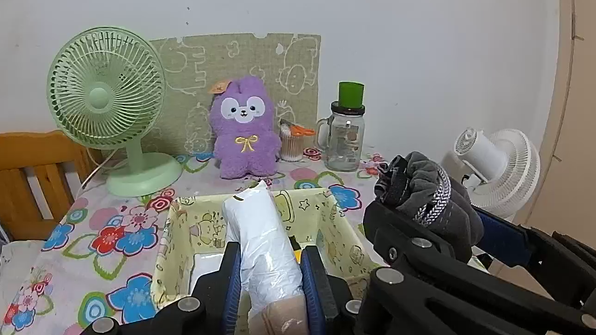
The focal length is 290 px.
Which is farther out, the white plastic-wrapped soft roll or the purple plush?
It's the purple plush.
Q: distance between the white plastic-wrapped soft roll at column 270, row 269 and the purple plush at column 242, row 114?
Straight line: 48.9cm.
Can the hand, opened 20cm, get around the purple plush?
Yes
